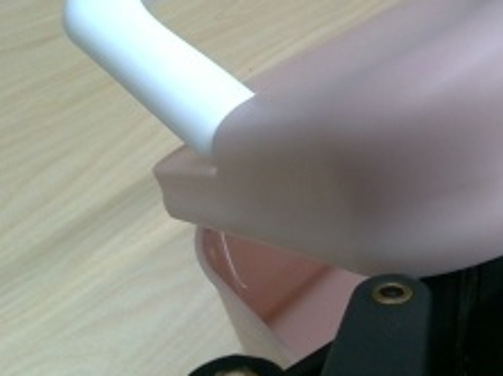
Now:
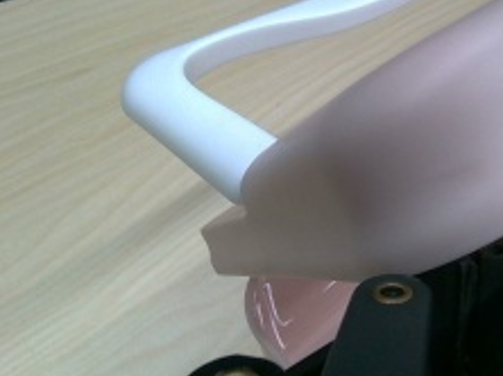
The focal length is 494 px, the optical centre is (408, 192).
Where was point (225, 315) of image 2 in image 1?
[194, 278]
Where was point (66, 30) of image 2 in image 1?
out of view
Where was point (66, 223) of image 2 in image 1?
[30, 188]
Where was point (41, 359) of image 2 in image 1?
[2, 323]
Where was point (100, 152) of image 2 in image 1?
[66, 119]
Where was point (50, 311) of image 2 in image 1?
[12, 276]
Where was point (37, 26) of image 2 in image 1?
out of view
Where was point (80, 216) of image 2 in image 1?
[44, 182]
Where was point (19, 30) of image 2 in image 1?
out of view
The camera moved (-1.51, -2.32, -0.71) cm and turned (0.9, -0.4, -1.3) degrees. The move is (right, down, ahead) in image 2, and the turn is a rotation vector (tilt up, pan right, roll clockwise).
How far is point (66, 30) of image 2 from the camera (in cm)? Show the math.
Same point in image 1: out of view, so can't triangulate
Depth ≈ 41.9 cm
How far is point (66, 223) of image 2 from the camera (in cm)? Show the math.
Same point in image 1: (30, 188)
Lens distortion: small
With the camera's turn undone = (30, 188) rotated by (-0.9, 0.4, 1.3) degrees = (36, 187)
Disparity in y = 187 − 223 = -36 px
Pixels from centre = 187 − 192 = -5 px
Depth = (focal length × move down − pixels from centre × move ahead) ÷ disparity = (494 × (-2.32) − (-5) × (-0.71)) ÷ (-36) = (-1146.08 − 3.55) ÷ (-36) = -1149.63 ÷ (-36) = 31.9 cm
